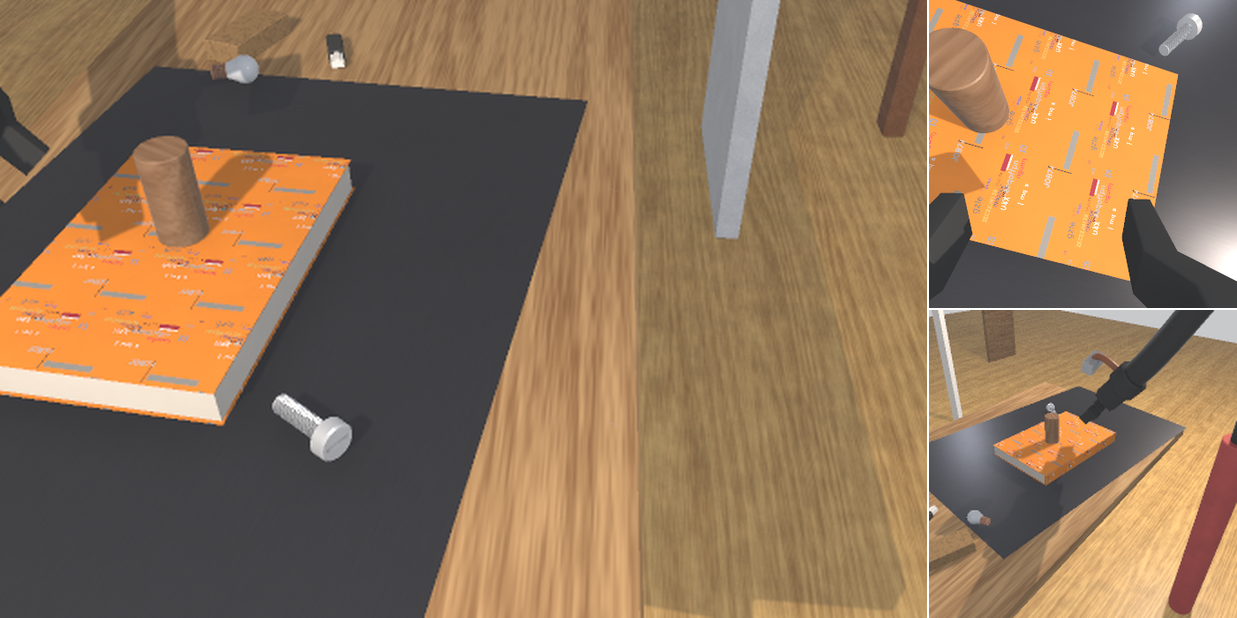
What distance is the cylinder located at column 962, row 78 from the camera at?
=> 11.2 centimeters.
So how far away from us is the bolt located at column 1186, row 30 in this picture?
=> 23.2 centimeters.
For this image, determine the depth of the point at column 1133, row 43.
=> 23.9 centimeters.
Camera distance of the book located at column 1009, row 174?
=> 16.9 centimeters.
